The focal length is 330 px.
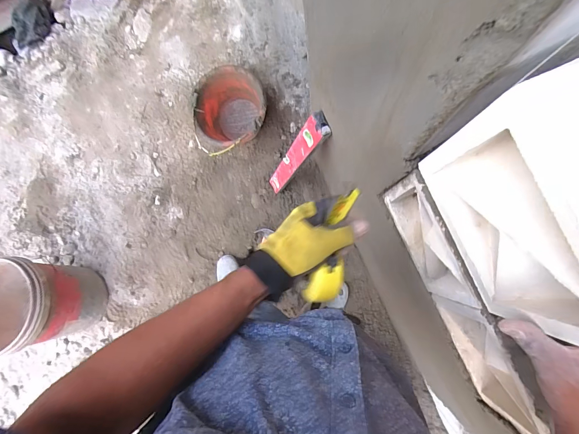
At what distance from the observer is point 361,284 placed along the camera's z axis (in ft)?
4.106

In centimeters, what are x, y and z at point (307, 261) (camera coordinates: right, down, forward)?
(2.1, 5.0, 36.5)

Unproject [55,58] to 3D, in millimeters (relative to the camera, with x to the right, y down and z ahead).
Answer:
(-1081, -733, 1529)

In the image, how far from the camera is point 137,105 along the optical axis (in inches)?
56.86

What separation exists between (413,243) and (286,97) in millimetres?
968

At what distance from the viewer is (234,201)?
1.353 metres

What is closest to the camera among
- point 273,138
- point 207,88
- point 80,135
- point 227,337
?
point 227,337

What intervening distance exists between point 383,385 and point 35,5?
208.4cm

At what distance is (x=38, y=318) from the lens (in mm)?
1060

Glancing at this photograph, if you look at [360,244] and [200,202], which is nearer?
[360,244]

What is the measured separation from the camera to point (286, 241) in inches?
14.65

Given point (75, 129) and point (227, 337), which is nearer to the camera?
point (227, 337)

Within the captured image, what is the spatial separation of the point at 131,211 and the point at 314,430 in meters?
1.382

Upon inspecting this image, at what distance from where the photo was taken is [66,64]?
1524 mm

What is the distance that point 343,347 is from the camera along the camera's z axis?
33.8cm

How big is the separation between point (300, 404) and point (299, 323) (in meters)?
0.149

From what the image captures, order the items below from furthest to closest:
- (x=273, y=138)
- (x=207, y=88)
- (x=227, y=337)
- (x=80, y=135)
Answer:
1. (x=80, y=135)
2. (x=273, y=138)
3. (x=207, y=88)
4. (x=227, y=337)

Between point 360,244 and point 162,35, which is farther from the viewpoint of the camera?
point 162,35

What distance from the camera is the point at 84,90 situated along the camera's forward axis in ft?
4.929

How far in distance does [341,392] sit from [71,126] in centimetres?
168.6

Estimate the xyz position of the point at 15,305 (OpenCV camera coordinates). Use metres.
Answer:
(-1.006, 0.327, 1.214)

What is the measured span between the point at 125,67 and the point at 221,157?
0.660 m

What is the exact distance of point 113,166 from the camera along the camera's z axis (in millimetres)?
1438
